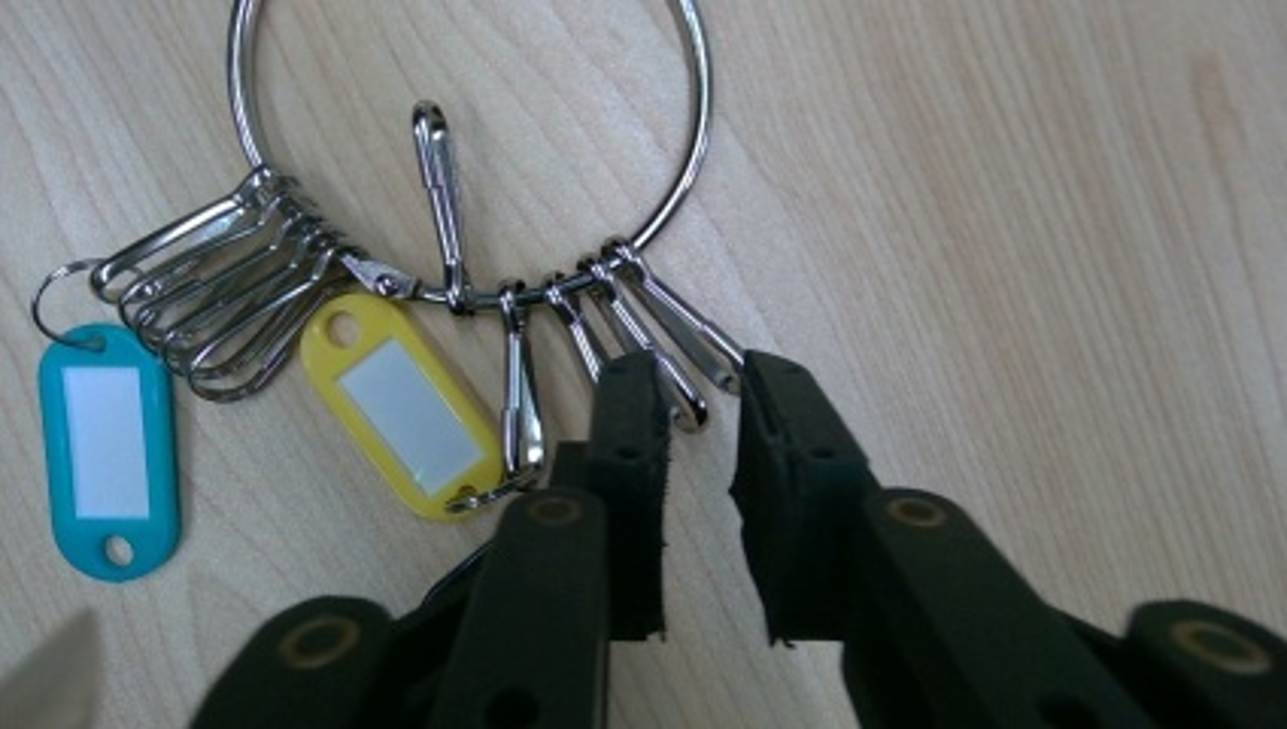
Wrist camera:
Work out how long the yellow tag at pixel (408, 411) is. [cm] Roughly is fine. Say it as you would aloud. four centimetres
How far apart, point to point, are the yellow tag at pixel (408, 411) and the blue tag at pixel (104, 384) (cm)? Roughly is fine. Say it as you would aloud. five centimetres
The yellow tag at pixel (408, 411) — how wide is it in reality (cm)? Roughly is fine. Say it as you would aloud. two centimetres
Measure the blue tag at pixel (104, 384) for me, longest side. [cm] Roughly is fine. Say it as you would aloud. five centimetres
check: width of the blue tag at pixel (104, 384) < 5 centimetres? yep
